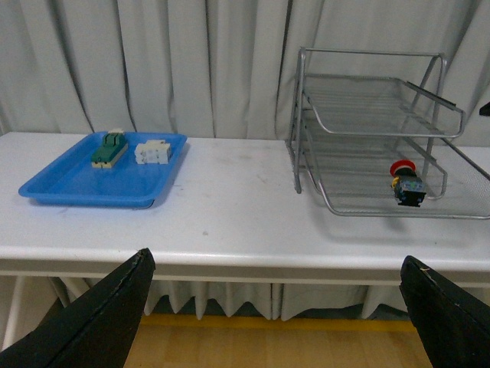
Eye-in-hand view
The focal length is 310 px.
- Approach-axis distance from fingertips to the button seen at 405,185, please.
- The gripper's remaining advance to be level with the button seen at 405,185 is 0.30 meters.
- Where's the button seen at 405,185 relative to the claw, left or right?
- For alignment with the button seen at 405,185, the direction of travel is right.
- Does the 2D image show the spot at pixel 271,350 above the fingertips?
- No.
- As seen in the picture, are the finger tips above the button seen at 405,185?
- No.
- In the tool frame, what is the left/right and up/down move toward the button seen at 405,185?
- The sideways and vertical offset from the gripper's axis to the button seen at 405,185 is 0.22 meters right and 0.15 meters down.
